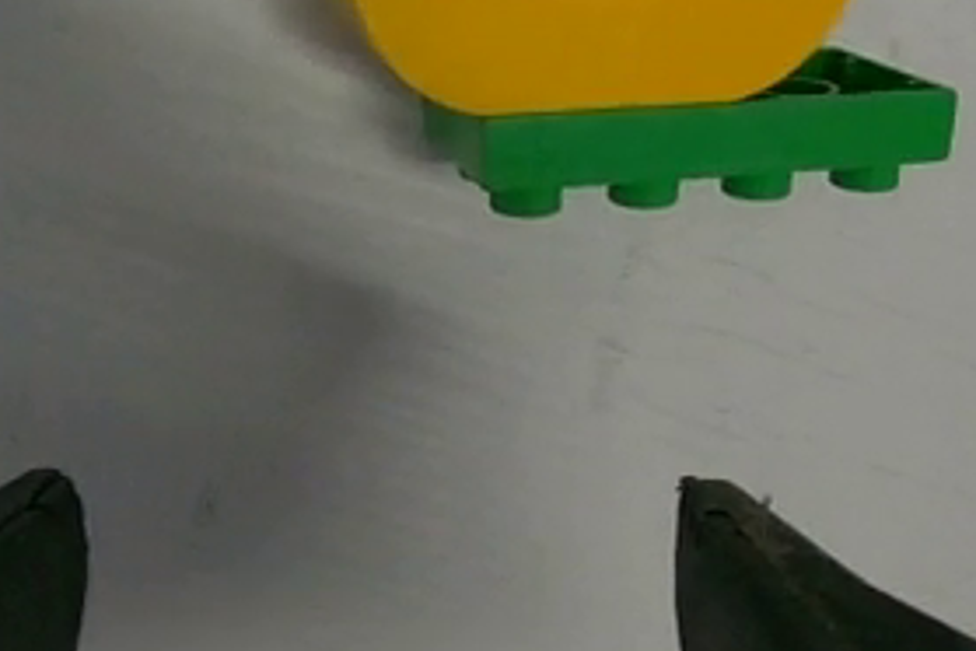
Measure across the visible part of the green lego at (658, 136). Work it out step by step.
Physical size: about 6.6 cm
Endpoints: (441, 154), (954, 112)
Apparent size = sqrt((954 - 441)^2 + (154 - 112)^2) = 515 px
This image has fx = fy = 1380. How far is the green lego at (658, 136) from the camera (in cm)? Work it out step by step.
Depth = focal length * physical size / apparent size = 1380 * 6.6 / 515 = 17.7 cm
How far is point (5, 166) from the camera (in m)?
0.183
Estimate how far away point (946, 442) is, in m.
0.236
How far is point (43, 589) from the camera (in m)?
0.133
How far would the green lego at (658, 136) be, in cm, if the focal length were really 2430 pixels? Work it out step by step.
Depth = focal length * physical size / apparent size = 2430 * 6.6 / 515 = 31.1 cm
